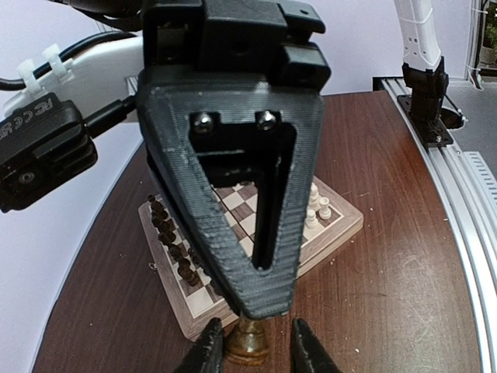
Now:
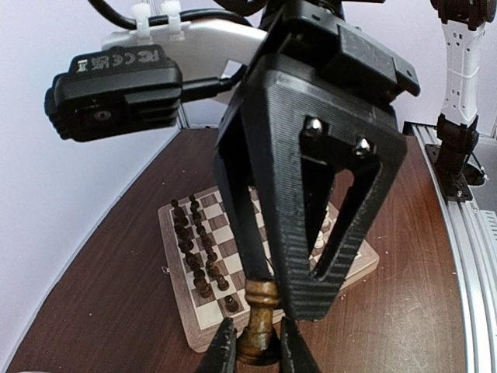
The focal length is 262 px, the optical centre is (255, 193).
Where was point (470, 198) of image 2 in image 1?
[450, 142]
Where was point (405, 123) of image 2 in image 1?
[374, 78]
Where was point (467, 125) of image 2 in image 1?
[433, 69]
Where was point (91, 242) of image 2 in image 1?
[81, 253]
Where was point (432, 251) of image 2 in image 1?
[418, 200]
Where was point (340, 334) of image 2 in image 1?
[335, 300]
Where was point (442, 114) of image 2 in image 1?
[405, 63]
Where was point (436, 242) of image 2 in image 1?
[422, 191]
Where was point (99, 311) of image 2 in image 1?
[99, 319]
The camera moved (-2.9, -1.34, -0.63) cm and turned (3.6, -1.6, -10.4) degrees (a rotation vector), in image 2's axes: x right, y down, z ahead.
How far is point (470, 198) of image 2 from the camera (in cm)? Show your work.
Match in image 1: (450, 142)
Lens distortion: too large to triangulate
Depth ≈ 40.2 cm
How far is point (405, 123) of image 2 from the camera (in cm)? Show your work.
Match in image 1: (374, 78)
Lens distortion: too large to triangulate
Depth ≈ 65.8 cm
